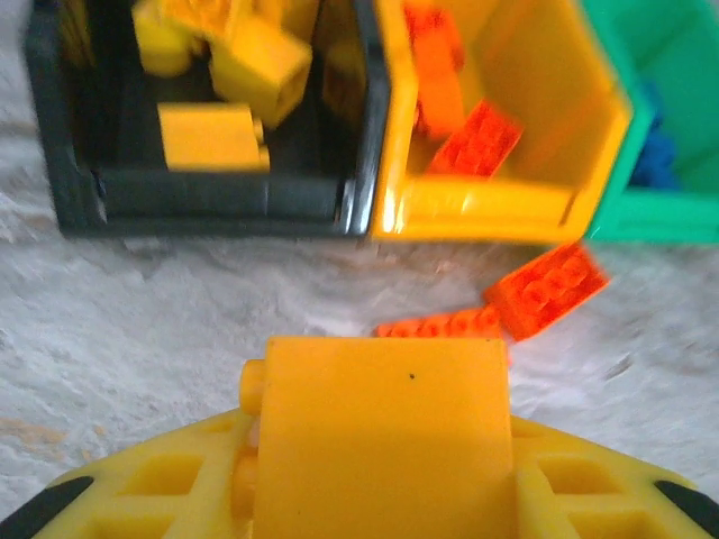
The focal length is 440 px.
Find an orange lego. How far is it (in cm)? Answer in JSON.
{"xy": [557, 281], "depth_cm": 22.9}
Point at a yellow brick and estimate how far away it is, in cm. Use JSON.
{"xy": [261, 67], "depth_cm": 21.0}
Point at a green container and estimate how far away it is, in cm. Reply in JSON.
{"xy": [660, 42], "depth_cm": 30.6}
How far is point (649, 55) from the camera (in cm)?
31.3
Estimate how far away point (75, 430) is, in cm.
16.2
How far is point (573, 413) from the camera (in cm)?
22.6
